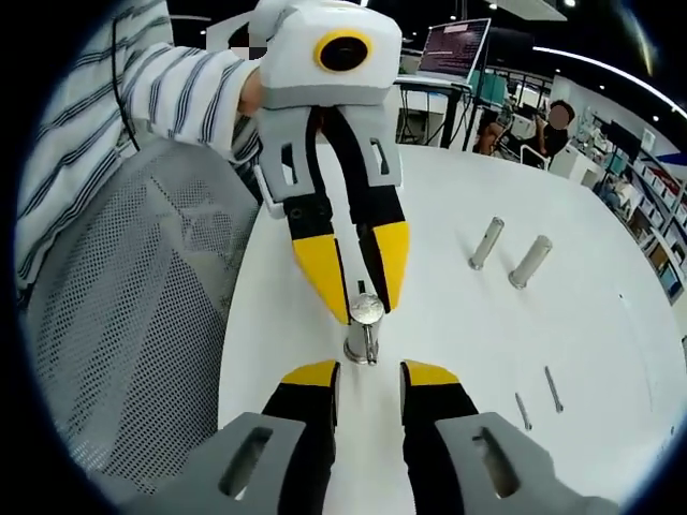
The nearer to the camera, of the surface at (224, 194) and the metal pin near (365, 328), is the metal pin near (365, 328).
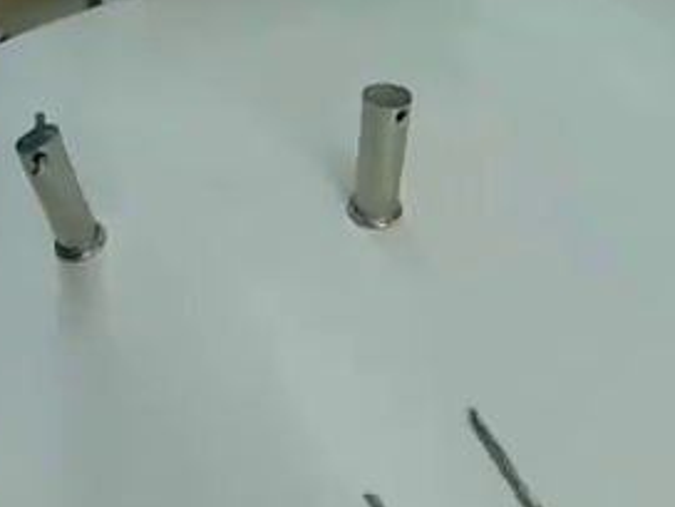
The nearer to the camera, of the surface at (259, 448) and the surface at (405, 274), is the surface at (259, 448).
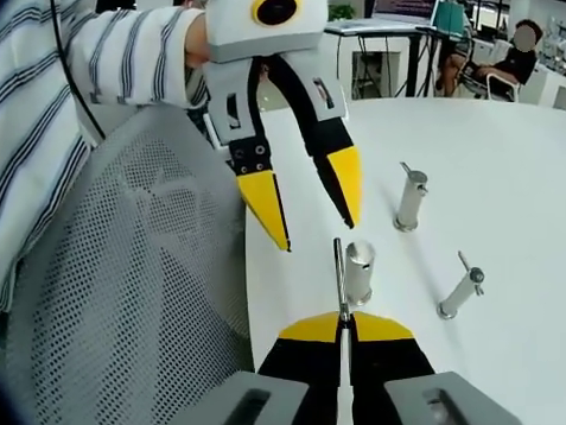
The nearer to the camera, of the surface at (470, 45) and the surface at (278, 233), is the surface at (278, 233).
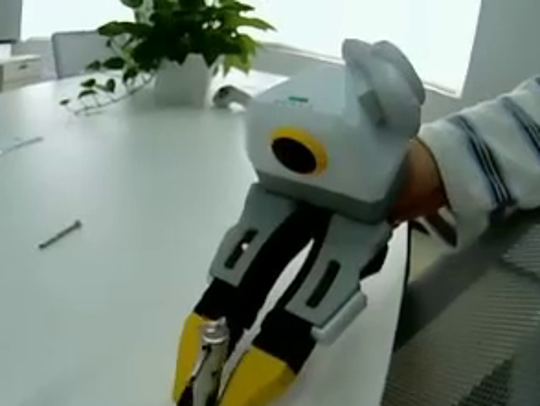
The nearer to the camera, of the potted plant near (190, 24) and the surface at (35, 52), is the potted plant near (190, 24).
